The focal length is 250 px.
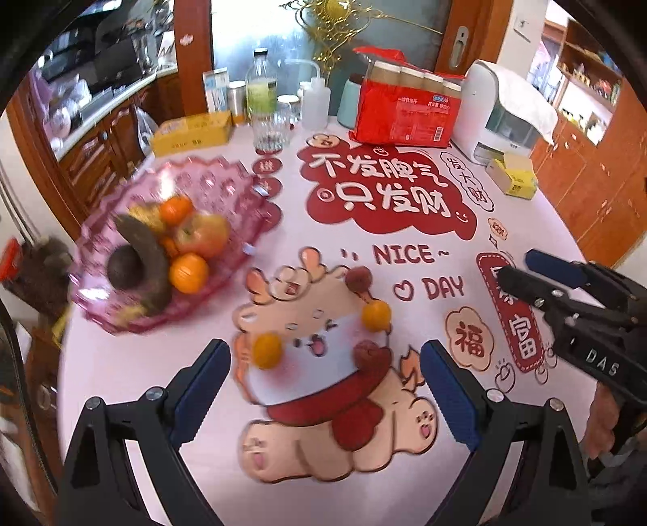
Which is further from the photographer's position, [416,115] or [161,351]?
[416,115]

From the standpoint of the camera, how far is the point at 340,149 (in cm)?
47.2

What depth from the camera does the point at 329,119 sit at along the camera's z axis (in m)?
0.562

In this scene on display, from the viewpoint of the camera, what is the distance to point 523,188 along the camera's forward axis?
45.8 cm

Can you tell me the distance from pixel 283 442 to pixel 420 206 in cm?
40.1

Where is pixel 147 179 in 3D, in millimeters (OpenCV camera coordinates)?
(-271, -148, 296)

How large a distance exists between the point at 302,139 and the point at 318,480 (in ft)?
1.903

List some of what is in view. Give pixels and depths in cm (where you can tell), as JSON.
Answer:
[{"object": "glass", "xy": [271, 134]}, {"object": "pink plastic fruit bowl", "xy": [227, 190], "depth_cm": 31.3}, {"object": "bottle", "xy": [261, 87], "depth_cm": 41.9}, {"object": "white appliance", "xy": [506, 109], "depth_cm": 37.4}]

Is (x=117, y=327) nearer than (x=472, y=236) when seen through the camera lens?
Yes

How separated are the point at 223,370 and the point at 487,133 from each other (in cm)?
69.1

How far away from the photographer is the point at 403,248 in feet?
1.117

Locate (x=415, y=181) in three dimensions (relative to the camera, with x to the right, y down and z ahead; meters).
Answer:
(0.184, -0.182, 0.440)

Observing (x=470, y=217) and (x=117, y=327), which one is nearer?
(x=117, y=327)

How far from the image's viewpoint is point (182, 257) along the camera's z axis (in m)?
0.227

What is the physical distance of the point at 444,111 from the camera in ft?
1.470

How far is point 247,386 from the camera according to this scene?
0.739 ft

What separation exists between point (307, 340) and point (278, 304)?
0.177 feet

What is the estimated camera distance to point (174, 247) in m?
0.252
